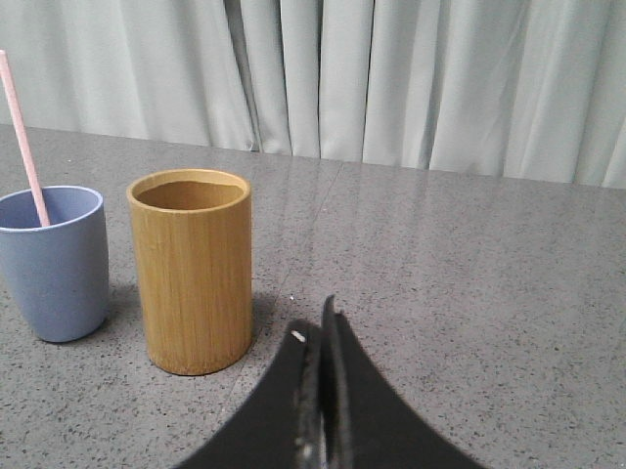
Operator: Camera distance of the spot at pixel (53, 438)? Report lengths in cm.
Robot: I'd say 29.9 cm.
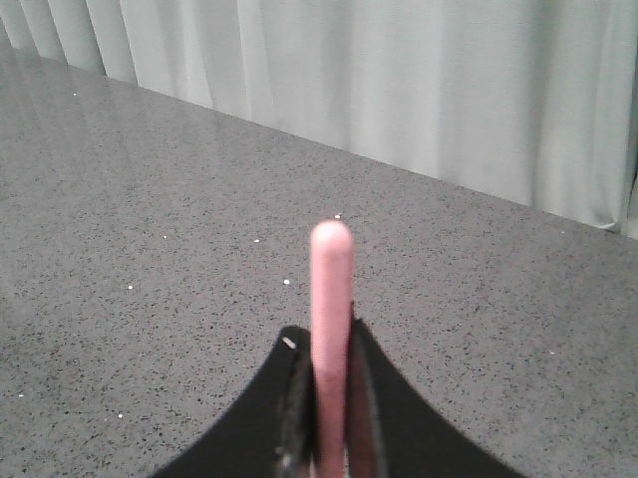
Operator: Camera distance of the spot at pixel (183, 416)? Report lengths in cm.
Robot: I'd say 35.0 cm.
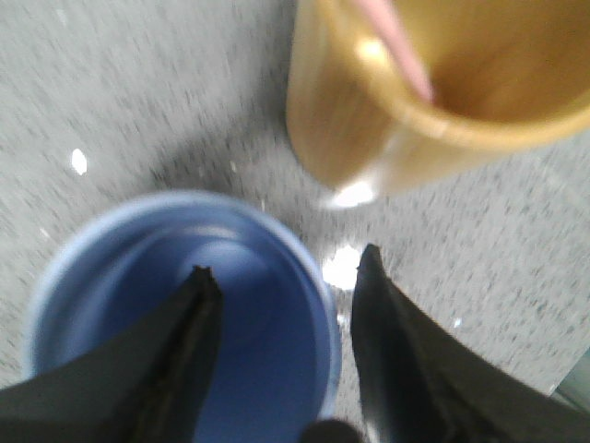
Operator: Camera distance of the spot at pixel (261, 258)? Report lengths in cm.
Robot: I'd say 20.1 cm.
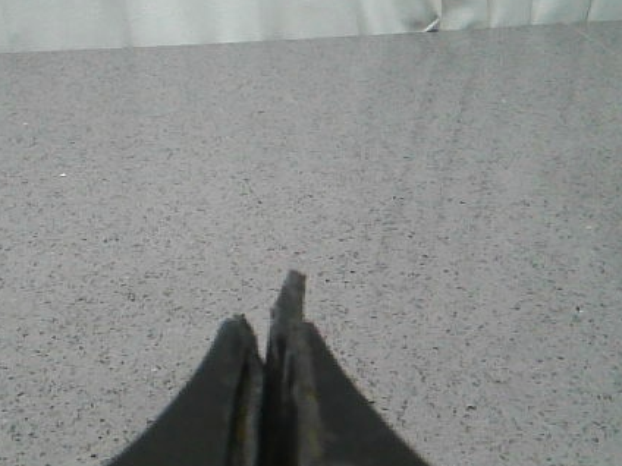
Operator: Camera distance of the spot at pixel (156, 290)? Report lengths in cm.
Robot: I'd say 41.4 cm.
